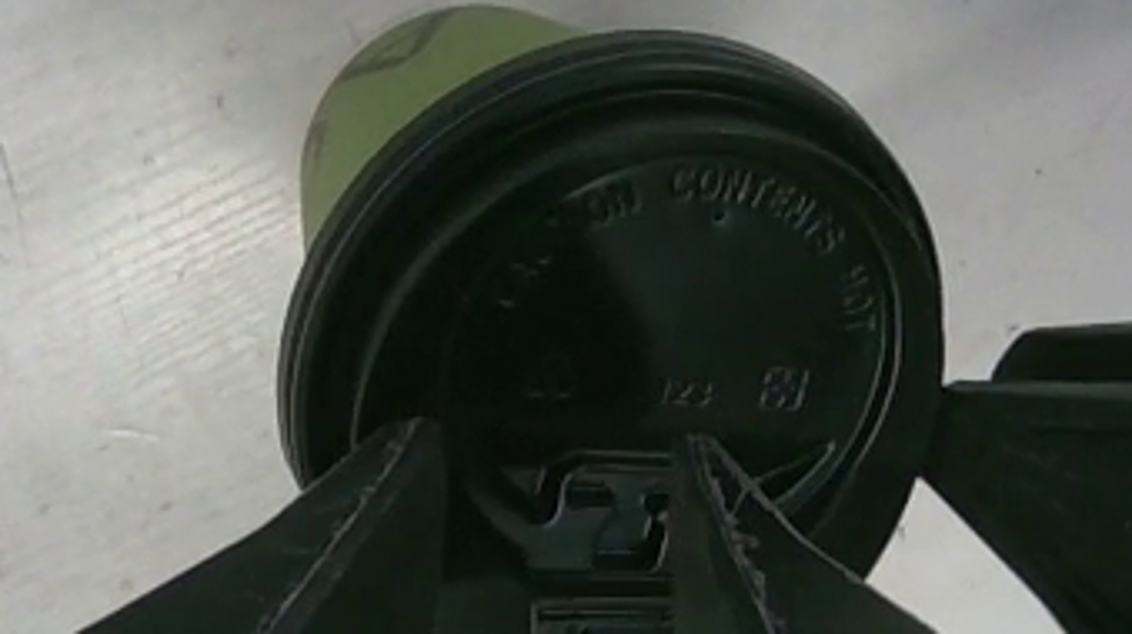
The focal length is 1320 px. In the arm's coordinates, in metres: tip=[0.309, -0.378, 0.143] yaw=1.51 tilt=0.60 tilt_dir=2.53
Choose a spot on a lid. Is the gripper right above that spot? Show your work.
Lid: at (619, 308)
Spot straight below the gripper: (526, 419)
Offset right in the picture ~ 0.011 m
Offset up in the picture ~ 0.013 m
Picture right, in the arm's axes = (cos(yaw), sin(yaw)) = (cos(1.51), sin(1.51)) = (0.061, 0.998)
Picture up, in the arm's axes = (-sin(yaw), cos(yaw)) = (-0.998, 0.061)
Move = offset right * picture right + offset up * picture up = 0.011 * (0.061, 0.998) + 0.013 * (-0.998, 0.061) = (-0.012, 0.012) m
Target = tip + move = (0.309, -0.378) + (-0.012, 0.012) = (0.297, -0.366) m
Distance to move = sqrt((-0.012)**2 + 0.012**2) = 0.017 m
Lined up (within 0.02 m)? 0.017 < 0.02, so yes
